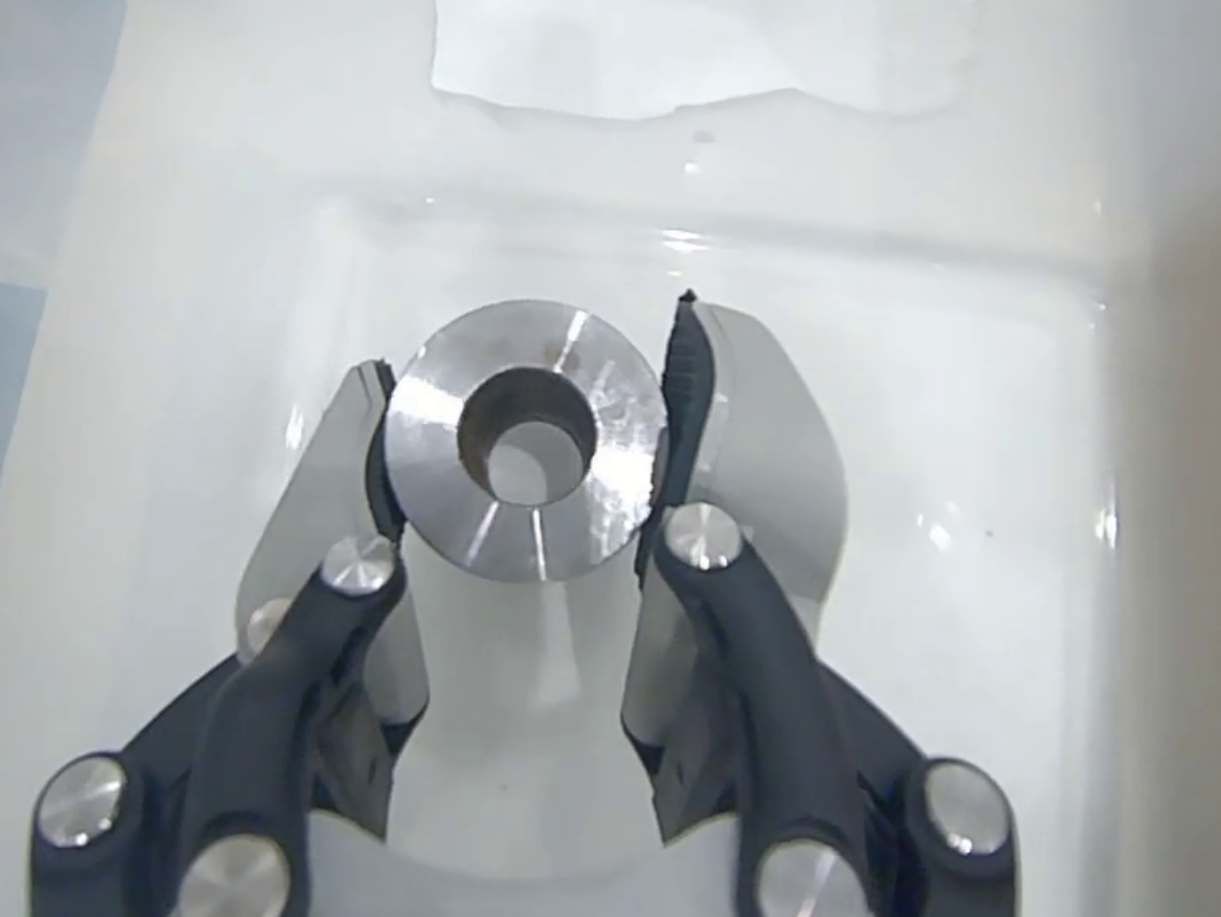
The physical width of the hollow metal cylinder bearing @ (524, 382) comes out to 4 centimetres.
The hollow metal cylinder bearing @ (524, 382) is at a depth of 11 centimetres.
